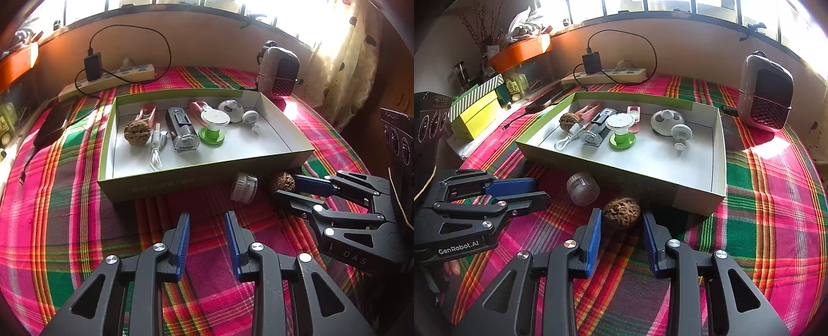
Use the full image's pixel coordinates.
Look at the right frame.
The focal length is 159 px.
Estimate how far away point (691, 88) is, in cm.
32.4
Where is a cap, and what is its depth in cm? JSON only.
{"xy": [583, 188], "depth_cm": 13.0}
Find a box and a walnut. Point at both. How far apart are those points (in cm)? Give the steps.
Box: pixel (699, 204), depth ≈ 11.5 cm
Walnut: pixel (622, 213), depth ≈ 10.9 cm
Gap across the image ≈ 6.2 cm
Depth gap = 11.5 - 10.9 = 0.6 cm
Straight-line distance = √(gap across the image² + depth gap²) = √(6.2² + 0.6²) = 6.2 cm
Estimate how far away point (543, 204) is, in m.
0.13
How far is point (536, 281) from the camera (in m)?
0.06
